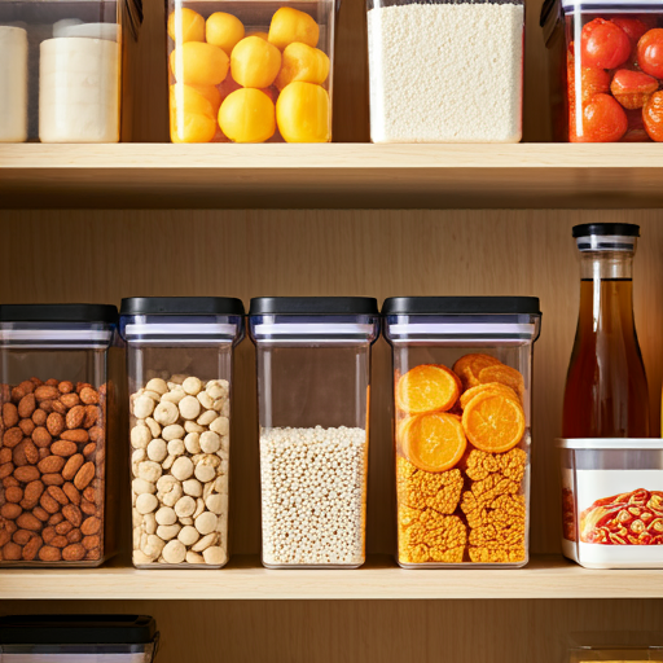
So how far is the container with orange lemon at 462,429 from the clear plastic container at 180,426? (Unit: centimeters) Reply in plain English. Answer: In the real scene, the container with orange lemon at 462,429 and the clear plastic container at 180,426 are separated by 25.1 cm, point to point.
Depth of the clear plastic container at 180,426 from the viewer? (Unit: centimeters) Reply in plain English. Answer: The range from the camera to the clear plastic container at 180,426 is 113.1 cm.
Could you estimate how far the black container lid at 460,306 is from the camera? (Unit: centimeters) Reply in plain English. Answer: The black container lid at 460,306 has a depth from the camera of 114.5 cm.
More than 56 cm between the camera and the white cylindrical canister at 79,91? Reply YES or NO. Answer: YES
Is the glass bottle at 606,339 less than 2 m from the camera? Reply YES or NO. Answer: YES
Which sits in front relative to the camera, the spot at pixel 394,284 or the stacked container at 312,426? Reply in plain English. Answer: Comparing the spot at pixel 394,284 with the stacked container at 312,426, the nearer to the camera is the stacked container at 312,426.
